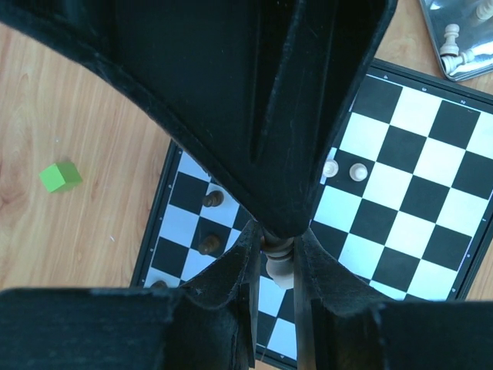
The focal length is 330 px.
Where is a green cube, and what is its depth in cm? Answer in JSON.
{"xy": [61, 177], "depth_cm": 34.7}
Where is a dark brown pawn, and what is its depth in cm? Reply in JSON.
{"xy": [213, 200], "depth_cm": 31.3}
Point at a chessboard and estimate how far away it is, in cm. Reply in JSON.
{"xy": [437, 138], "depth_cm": 29.7}
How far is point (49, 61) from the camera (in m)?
0.363
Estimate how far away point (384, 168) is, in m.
0.306
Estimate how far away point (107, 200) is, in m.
0.370
